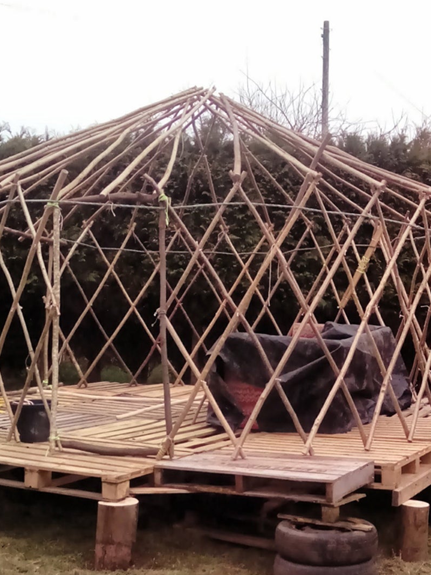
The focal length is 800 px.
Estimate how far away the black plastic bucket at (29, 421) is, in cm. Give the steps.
Opposite edges: (29, 399), (29, 443)
Physical span ≈ 30.0 cm
Apparent span = 443 - 399 = 44 px
Distance = focal length × physical span / apparent span = 800 × 30.0 / 44 = 545.5 cm
